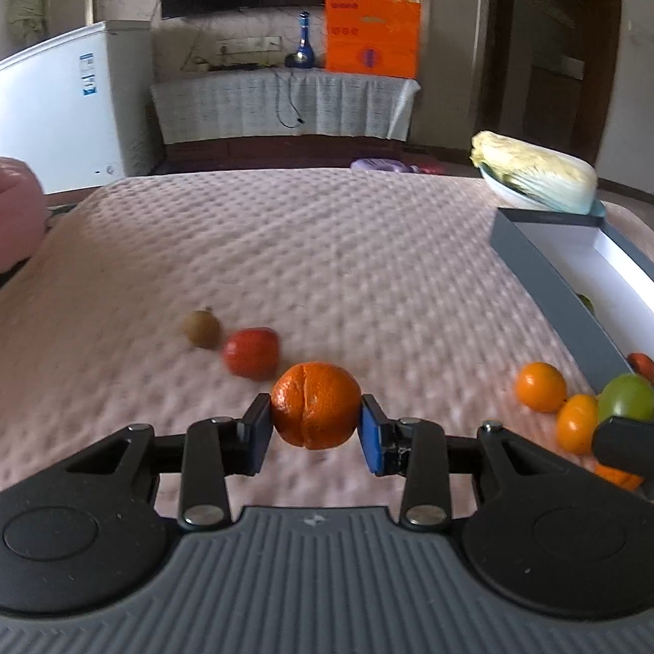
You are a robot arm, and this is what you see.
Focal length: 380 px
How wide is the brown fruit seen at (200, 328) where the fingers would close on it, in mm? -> approximately 25mm
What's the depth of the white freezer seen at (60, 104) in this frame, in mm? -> approximately 1198mm
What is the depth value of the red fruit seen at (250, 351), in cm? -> approximately 21.5cm
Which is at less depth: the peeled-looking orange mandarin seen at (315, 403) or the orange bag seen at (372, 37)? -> the peeled-looking orange mandarin
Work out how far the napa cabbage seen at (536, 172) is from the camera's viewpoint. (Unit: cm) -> approximately 42.2cm
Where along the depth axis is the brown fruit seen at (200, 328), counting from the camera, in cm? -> approximately 24.0cm
